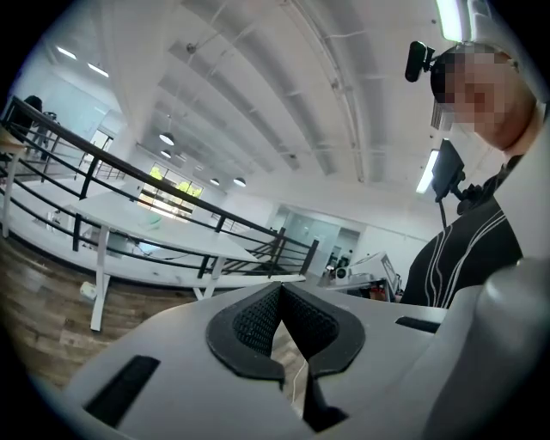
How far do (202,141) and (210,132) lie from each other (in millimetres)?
759

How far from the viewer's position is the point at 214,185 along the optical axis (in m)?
7.802

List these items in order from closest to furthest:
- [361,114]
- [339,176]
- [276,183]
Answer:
[361,114], [339,176], [276,183]

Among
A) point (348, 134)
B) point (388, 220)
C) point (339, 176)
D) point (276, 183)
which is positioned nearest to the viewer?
point (348, 134)

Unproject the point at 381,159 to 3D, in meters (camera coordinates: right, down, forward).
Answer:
(2.783, -1.570, 2.728)

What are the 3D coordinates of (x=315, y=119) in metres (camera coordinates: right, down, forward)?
(0.978, -2.518, 2.750)

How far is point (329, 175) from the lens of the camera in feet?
15.758

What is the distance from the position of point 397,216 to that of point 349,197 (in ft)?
5.576

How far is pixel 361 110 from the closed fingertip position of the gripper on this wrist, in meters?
3.086

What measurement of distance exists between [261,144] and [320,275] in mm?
6443

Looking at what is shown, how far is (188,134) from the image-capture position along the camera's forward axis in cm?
507.9

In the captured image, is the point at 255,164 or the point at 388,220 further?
the point at 255,164

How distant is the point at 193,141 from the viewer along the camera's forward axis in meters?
5.546

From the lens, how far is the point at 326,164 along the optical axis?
434.0 cm

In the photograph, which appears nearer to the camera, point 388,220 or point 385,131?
point 385,131

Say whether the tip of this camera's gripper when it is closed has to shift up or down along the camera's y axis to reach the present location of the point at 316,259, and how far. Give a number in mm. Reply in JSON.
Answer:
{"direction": "down", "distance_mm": 1960}

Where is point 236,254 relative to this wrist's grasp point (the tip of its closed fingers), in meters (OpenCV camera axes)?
(-0.352, 0.258, 0.952)

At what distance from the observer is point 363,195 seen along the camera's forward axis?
12.855 feet

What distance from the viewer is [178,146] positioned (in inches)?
227.82

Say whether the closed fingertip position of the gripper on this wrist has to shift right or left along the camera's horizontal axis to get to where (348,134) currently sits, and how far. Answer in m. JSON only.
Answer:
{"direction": "right", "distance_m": 1.622}

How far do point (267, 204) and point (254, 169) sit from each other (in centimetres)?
240.7

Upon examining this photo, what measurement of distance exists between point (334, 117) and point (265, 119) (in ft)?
7.093

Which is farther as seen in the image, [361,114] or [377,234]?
[377,234]

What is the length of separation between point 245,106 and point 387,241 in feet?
19.441

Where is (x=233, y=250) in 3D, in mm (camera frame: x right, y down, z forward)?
(-404, 297, 1149)

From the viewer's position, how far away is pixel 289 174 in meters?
6.004

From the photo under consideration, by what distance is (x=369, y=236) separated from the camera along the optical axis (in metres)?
3.536
